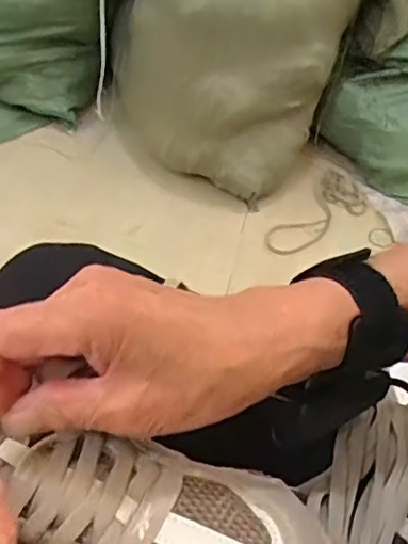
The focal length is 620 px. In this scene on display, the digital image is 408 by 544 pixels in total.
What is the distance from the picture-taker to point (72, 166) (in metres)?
1.24

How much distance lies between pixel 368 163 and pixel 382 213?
131mm

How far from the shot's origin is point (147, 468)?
0.27m

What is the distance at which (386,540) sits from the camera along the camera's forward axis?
304mm

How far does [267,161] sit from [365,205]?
0.702 ft

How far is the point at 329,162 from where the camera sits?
124.6 cm

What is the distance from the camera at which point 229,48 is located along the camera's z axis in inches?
40.44

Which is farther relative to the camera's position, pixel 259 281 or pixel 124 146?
pixel 124 146

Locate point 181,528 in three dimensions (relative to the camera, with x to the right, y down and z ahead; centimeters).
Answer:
(-0.9, 10.1, 25.2)

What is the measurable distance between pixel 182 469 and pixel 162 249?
2.700 feet

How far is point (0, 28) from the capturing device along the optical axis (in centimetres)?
124.4

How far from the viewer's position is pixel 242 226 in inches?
43.99

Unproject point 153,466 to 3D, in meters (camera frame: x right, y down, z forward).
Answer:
(-0.022, 0.084, 0.274)

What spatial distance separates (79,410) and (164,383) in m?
0.04

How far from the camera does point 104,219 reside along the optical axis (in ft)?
3.63

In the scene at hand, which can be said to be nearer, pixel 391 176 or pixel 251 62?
pixel 251 62

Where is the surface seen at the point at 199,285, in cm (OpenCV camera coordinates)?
(-0.7, 2.3, 108.9)

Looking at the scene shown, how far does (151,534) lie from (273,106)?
95.2 centimetres

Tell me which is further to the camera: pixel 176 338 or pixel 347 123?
pixel 347 123

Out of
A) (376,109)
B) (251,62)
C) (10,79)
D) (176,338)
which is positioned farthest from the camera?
(10,79)

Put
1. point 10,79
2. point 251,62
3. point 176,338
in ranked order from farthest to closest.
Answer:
point 10,79, point 251,62, point 176,338

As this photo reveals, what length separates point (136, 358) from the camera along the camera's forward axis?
242mm

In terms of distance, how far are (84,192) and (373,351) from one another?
965 millimetres
